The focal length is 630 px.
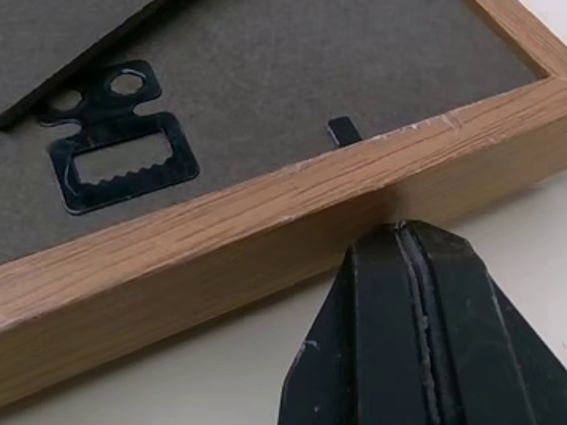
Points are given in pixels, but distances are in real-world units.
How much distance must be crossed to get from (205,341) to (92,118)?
4.3 cm

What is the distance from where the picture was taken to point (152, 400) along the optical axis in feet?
0.337

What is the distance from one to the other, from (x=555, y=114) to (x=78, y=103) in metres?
0.084

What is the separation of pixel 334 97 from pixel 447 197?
26 millimetres

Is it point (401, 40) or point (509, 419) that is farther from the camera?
point (401, 40)

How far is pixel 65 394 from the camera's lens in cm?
10.3

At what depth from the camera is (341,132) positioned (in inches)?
4.08

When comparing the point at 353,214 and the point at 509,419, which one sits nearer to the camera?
the point at 509,419

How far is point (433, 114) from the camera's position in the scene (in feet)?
0.350

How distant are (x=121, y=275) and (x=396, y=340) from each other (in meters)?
0.039

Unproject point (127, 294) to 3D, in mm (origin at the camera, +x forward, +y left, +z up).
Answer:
(88, 21, -11)

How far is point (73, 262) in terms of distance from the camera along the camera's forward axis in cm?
8.7

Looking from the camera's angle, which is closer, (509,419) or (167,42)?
(509,419)

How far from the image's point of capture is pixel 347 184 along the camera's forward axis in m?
0.093

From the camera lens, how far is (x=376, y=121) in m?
0.106

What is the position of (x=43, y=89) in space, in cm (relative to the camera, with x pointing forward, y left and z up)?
(11.1, 4.1, 2.1)

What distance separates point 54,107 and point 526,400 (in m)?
0.090

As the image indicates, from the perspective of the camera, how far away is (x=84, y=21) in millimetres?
118

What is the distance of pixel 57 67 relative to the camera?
0.112 metres

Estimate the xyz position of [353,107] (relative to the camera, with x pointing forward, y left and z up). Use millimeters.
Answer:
(108, -13, 18)

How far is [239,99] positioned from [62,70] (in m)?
0.032
